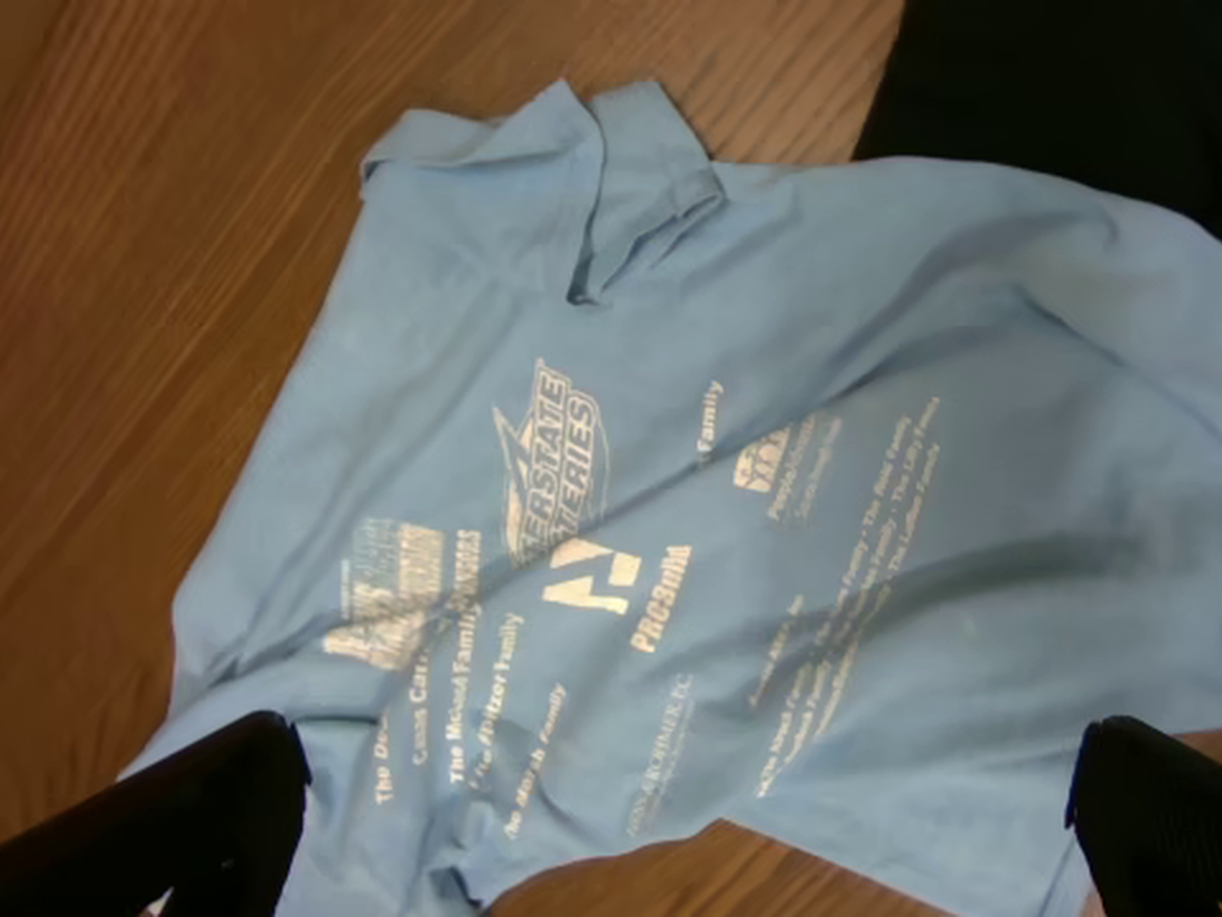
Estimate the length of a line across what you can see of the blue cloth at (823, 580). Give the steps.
Physical size ≈ 32.0 cm
Edges: (823, 169), (823, 854)
Size in the image = 854 − 169 = 685 px
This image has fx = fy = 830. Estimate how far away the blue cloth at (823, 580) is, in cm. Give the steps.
Depth = focal length × physical size / size in the image = 830 × 32.0 / 685 = 38.8 cm
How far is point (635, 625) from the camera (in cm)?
40.2
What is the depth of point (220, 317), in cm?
42.2
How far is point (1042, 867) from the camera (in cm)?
37.9
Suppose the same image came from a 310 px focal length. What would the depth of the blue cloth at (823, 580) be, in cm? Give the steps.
Depth = focal length × physical size / size in the image = 310 × 32.0 / 685 = 14.5 cm
